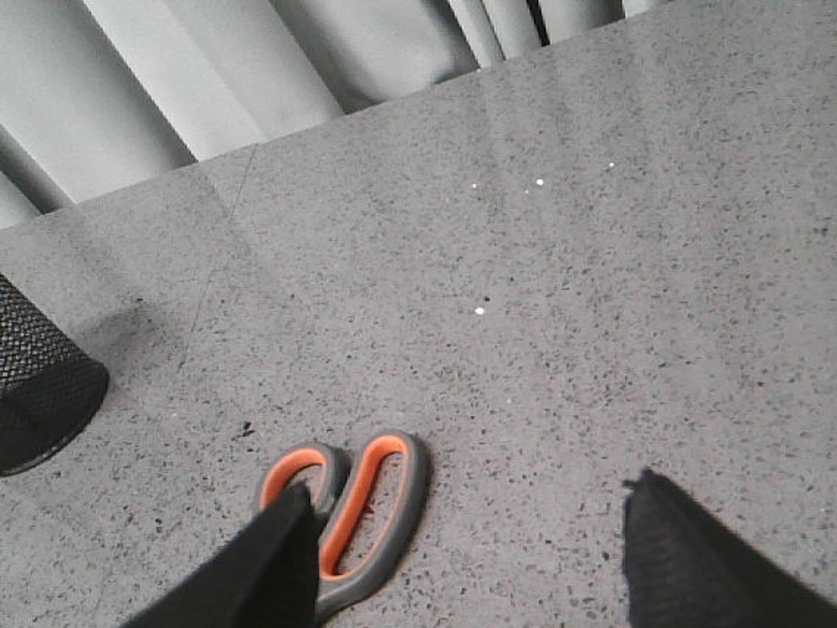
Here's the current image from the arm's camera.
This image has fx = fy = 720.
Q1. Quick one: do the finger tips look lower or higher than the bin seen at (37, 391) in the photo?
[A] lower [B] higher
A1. A

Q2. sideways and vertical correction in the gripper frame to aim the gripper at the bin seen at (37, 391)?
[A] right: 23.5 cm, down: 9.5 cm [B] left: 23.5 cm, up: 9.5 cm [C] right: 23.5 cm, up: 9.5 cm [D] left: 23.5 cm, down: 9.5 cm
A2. D

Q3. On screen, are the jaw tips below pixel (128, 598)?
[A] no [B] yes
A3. A

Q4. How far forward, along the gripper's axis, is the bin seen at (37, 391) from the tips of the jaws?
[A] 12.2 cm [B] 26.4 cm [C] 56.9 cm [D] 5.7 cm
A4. B

